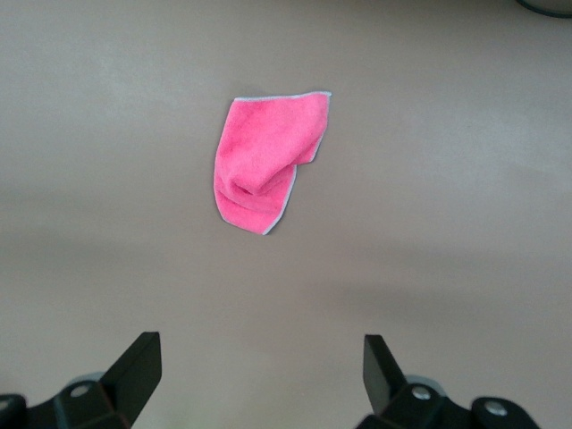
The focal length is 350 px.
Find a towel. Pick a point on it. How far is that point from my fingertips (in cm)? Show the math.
Where the fingertips would meet: at (265, 341), depth ≈ 16.4 cm
Towel: at (273, 134), depth ≈ 54.0 cm
Forward = object depth − fingertip depth = 54.0 − 16.4 = 37.6 cm
Right of the fingertips ≈ -1.3 cm
Down from the fingertips ≈ -18.7 cm
Total distance = √(forward² + right² + down²) = √(37.6² + (-1.3)² + (-18.7)²) = 42.0 cm
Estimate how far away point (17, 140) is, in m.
0.546
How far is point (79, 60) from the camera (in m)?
0.527
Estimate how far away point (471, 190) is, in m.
0.568
